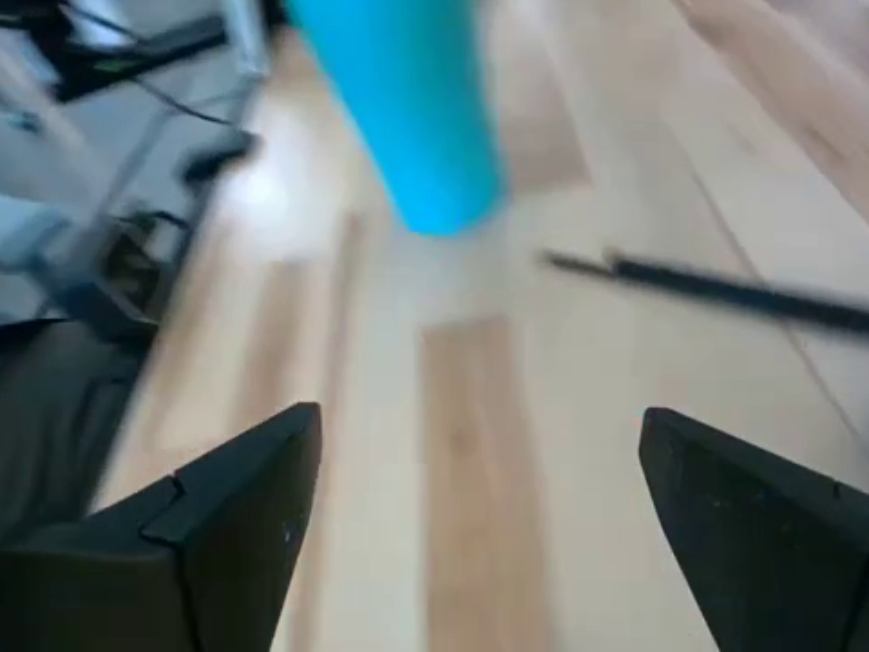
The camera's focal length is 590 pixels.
<question>What's the horizontal offset of the brush at <737, 288> from the tool tip in this view? Round it. Spell it out.</question>
<answer>ten centimetres to the right</answer>
<question>how far is the brush at <737, 288> in front of gripper along the direction its pointing
Round it. Spell it out.</question>
<answer>eleven centimetres</answer>
